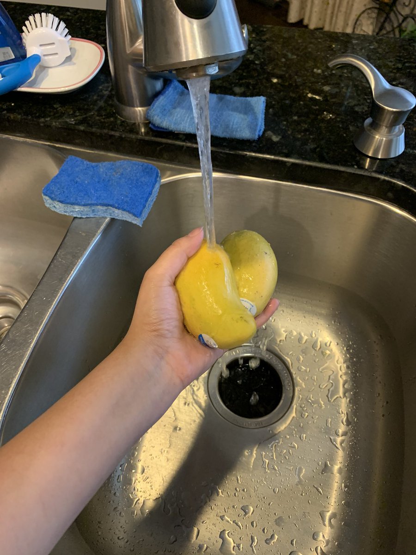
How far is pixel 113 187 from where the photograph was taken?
641mm

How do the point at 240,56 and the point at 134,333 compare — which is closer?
the point at 240,56

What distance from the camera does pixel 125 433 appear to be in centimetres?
47

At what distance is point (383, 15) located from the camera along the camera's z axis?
83.0 inches

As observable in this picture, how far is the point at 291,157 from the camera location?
25.7 inches

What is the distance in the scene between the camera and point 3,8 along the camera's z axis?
748mm

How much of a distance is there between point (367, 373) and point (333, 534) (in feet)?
0.87

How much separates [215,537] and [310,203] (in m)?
0.56

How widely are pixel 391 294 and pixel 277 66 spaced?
515 millimetres

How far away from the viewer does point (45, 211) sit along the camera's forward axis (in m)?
0.82

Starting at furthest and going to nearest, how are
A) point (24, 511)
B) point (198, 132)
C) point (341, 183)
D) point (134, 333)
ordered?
point (341, 183)
point (134, 333)
point (198, 132)
point (24, 511)

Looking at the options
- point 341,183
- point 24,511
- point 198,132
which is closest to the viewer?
point 24,511

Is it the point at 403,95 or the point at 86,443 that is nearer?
the point at 86,443

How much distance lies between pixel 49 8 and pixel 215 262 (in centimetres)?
89

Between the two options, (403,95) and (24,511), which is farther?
(403,95)

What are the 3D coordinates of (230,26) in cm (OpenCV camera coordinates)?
(2, -26, 40)

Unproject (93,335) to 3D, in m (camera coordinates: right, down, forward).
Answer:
(-0.20, 0.10, 0.67)

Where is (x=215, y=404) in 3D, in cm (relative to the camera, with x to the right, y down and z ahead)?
(1, 23, 71)

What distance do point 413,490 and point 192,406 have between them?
362 millimetres

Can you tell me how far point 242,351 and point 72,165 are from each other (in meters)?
0.47

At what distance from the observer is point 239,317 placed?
498 mm

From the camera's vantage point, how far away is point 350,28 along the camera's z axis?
225 centimetres

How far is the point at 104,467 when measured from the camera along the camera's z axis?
1.44 ft
